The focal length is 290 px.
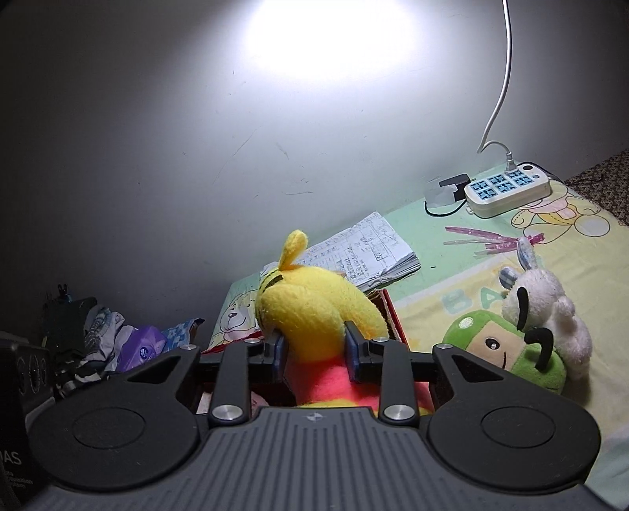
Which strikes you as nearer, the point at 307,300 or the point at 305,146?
the point at 307,300

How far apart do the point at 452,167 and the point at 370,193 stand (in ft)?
0.653

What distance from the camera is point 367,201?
24.38 inches

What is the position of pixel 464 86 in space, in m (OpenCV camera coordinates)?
(0.316, -0.359, 0.492)

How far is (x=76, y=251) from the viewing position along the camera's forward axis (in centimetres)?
65.1

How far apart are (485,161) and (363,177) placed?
29.6 cm

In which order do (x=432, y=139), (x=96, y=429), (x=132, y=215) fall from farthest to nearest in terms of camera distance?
1. (x=132, y=215)
2. (x=432, y=139)
3. (x=96, y=429)

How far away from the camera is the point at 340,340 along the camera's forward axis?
0.119 metres

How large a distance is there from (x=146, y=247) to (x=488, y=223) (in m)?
0.758

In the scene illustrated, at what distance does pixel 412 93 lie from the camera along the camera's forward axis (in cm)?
50.6

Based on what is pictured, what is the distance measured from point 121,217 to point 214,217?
26.1 cm

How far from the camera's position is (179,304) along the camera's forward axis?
0.743 m

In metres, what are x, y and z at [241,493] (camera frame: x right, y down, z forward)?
(-0.012, 0.038, 0.035)

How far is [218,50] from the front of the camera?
45.0cm

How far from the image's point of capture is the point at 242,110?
0.518m

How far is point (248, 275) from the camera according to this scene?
69.8 cm

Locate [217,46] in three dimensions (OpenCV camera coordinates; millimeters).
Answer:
(-194, -410, 445)

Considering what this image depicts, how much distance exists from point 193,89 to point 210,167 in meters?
0.174

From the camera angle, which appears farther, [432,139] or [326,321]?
[432,139]

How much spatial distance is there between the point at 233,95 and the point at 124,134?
0.271 metres

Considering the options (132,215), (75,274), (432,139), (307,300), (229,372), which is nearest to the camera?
(229,372)

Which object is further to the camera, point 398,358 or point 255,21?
point 255,21

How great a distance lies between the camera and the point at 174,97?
1.611 ft
